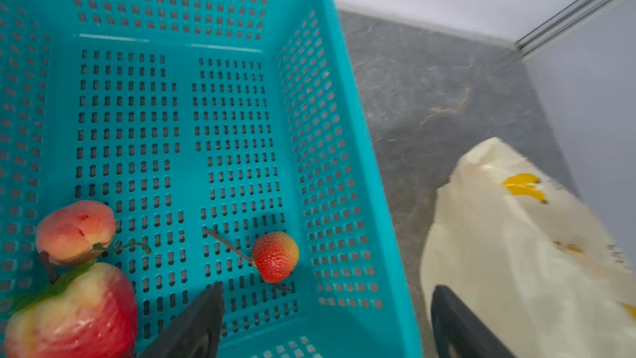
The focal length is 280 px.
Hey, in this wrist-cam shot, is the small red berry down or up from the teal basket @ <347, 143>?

down

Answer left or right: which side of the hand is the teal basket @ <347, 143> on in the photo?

right

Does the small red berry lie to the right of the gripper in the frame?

no

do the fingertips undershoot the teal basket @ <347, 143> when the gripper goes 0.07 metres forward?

yes

